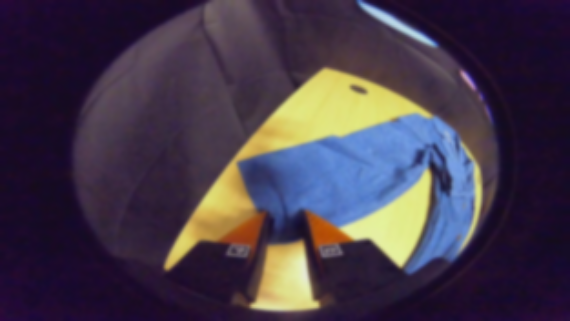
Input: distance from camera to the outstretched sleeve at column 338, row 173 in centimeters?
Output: Roughly 17.6 centimeters.
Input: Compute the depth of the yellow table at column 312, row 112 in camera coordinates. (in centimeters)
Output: Roughly 25.0 centimeters.
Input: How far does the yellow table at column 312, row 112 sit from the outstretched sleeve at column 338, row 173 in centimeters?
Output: Roughly 14.9 centimeters.
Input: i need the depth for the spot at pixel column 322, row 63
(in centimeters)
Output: Roughly 33.9 centimeters.
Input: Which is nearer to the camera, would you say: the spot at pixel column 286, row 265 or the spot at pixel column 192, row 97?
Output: The spot at pixel column 286, row 265.
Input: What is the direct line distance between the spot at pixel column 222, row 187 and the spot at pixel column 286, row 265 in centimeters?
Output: Roughly 13.8 centimeters.
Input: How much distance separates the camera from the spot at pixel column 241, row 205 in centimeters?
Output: Roughly 16.4 centimeters.
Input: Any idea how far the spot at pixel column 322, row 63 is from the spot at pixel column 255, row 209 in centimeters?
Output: Roughly 49.8 centimeters.
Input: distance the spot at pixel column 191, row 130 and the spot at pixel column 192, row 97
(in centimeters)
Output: Roughly 11.1 centimeters.
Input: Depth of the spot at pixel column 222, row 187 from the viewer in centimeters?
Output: Roughly 17.6 centimeters.
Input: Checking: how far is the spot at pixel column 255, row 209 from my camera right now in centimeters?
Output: Roughly 16.0 centimeters.
